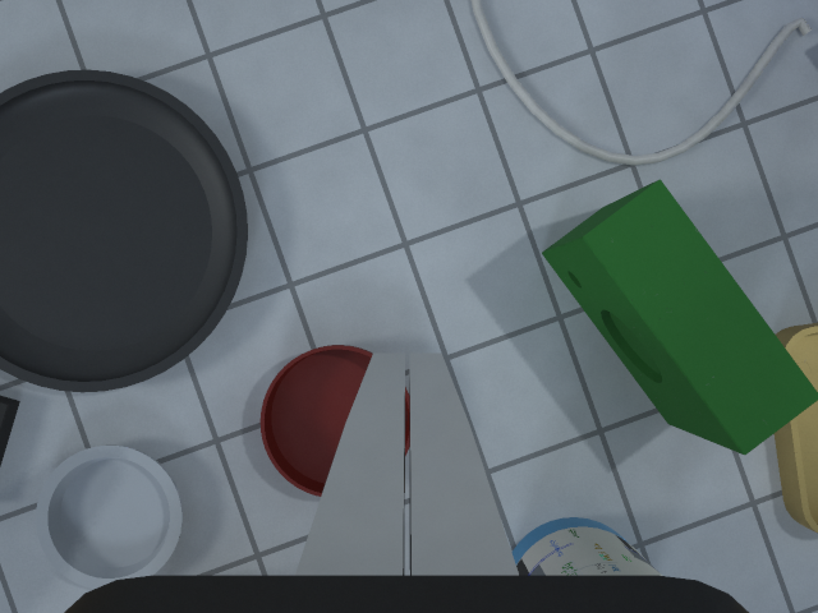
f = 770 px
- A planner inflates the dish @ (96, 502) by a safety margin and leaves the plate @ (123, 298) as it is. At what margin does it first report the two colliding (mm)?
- 22 millimeters
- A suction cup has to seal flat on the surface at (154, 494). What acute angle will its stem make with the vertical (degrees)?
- 0°
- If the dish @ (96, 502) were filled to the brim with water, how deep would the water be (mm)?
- 8 millimeters
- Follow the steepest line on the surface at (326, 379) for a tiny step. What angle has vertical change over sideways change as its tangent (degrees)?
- 0°
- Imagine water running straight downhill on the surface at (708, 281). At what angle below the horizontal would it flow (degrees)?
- 0°
